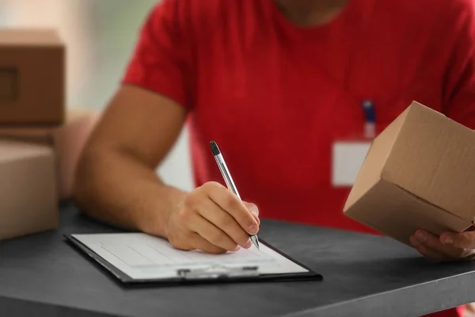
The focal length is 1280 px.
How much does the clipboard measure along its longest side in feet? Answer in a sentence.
The physical length of the clipboard comes to roughly 0.9 feet.
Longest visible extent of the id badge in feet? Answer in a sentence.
In real life, the id badge is about 0.3 feet long.
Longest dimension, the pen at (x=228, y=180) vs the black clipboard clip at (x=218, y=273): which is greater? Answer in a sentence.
The bigger of the two, the pen at (x=228, y=180) or the black clipboard clip at (x=218, y=273), is the pen.
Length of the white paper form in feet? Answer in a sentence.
In the real world, the longest dimension of the white paper form is about 0.9 feet.
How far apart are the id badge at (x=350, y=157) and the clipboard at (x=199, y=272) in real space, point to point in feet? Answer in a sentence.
The real-world distance between the id badge at (x=350, y=157) and the clipboard at (x=199, y=272) is approximately 1.8 feet.
